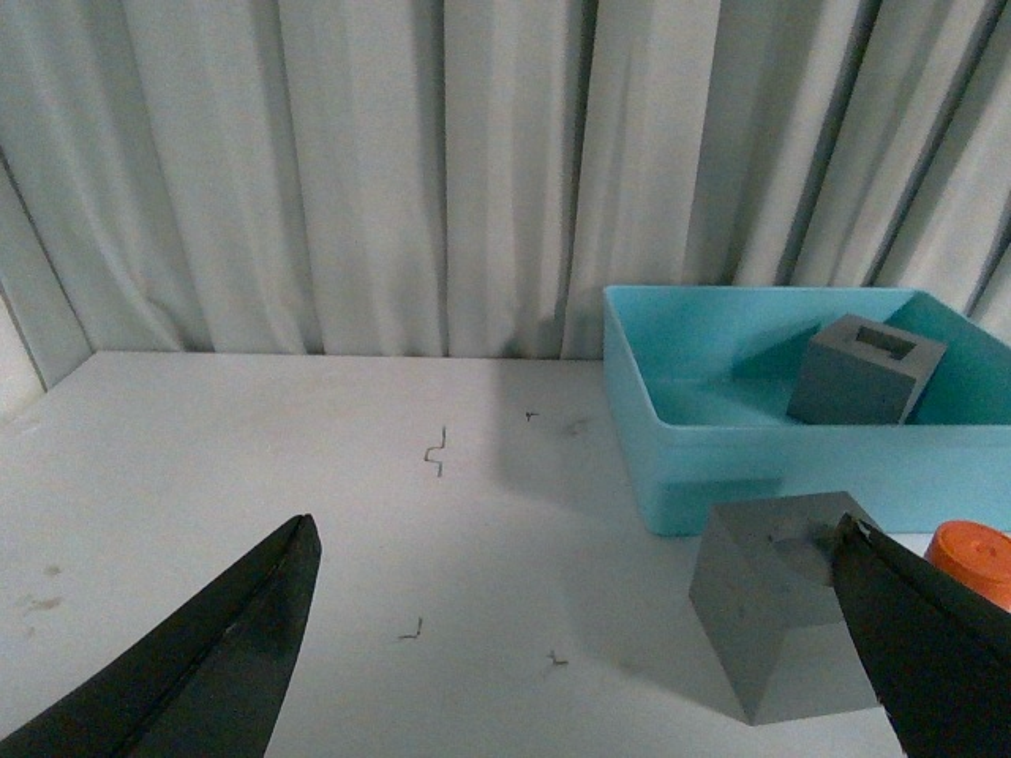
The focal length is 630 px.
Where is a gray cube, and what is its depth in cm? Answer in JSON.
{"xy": [763, 596], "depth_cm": 31.2}
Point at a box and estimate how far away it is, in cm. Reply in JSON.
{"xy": [700, 359], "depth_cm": 63.5}
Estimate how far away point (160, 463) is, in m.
0.52
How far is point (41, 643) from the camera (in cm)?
37.7
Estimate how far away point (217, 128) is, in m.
0.53
